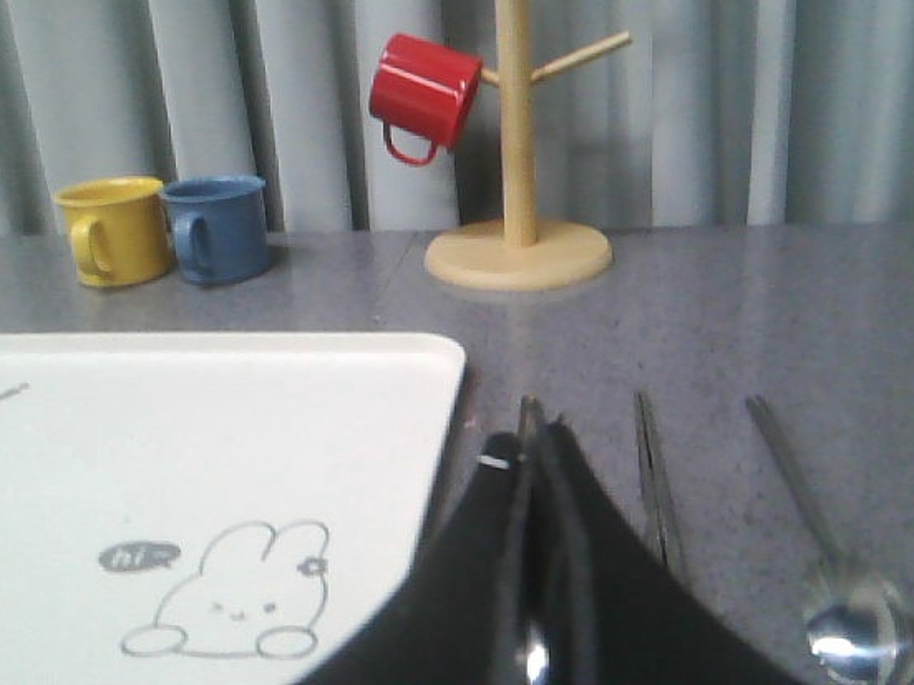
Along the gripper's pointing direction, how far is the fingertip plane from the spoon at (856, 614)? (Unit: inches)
Approximately 5.1 inches.

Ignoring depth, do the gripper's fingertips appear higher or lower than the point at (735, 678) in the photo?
The gripper's fingertips are higher in the photo.

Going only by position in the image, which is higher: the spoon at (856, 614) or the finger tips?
In the image, the finger tips appear higher than the spoon at (856, 614).

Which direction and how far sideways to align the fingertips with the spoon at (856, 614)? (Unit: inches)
That's 4.5 inches right.

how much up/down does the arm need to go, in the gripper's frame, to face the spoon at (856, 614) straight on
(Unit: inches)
Target offset 5.6 inches down.

